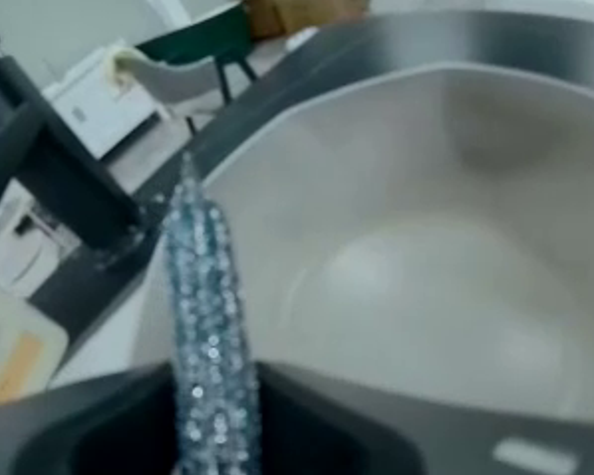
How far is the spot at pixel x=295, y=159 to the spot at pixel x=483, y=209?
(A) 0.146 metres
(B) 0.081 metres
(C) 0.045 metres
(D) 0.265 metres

A

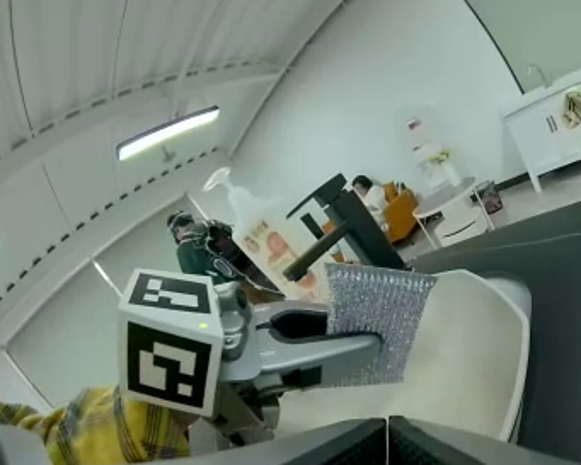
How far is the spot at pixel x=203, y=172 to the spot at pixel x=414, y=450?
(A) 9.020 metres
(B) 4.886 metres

B

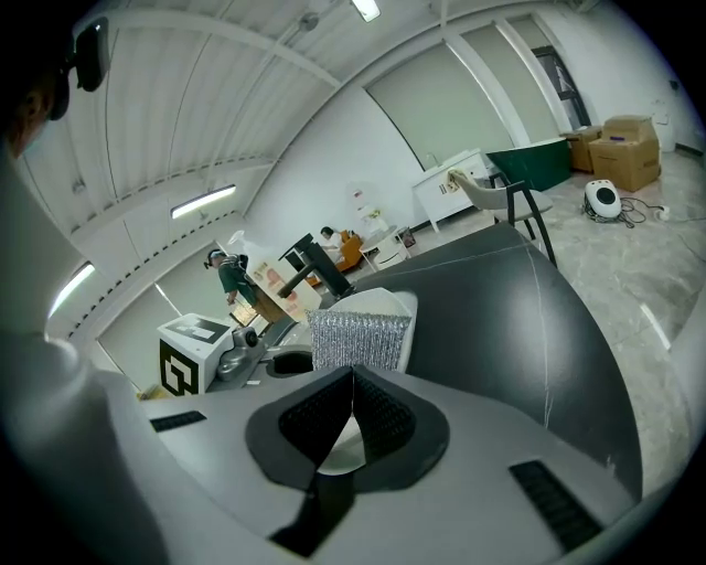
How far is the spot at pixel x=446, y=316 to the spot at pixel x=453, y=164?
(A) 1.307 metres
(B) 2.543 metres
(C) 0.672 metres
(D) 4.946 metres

B

